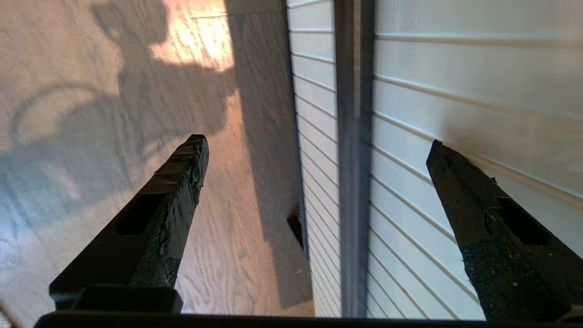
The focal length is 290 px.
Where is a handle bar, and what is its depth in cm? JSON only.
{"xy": [353, 160], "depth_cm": 19.1}
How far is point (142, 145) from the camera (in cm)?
40.0
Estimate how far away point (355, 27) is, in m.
0.157
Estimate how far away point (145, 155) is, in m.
0.407
